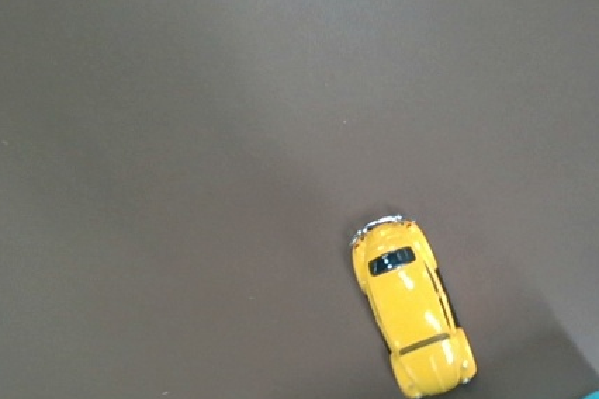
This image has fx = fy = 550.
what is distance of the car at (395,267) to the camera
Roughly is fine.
It's roughly 30 centimetres from the lens.
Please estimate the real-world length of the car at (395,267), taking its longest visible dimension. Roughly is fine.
around 11 centimetres
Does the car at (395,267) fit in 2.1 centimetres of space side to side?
No
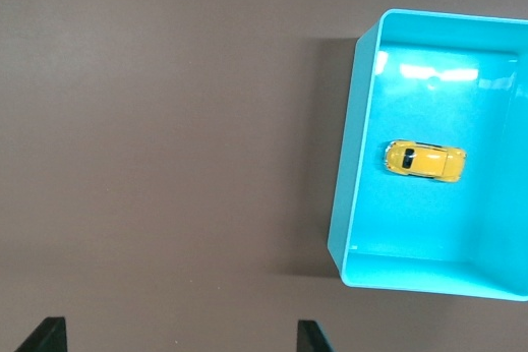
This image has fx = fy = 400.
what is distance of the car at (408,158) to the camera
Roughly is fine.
It's roughly 52 centimetres from the lens.
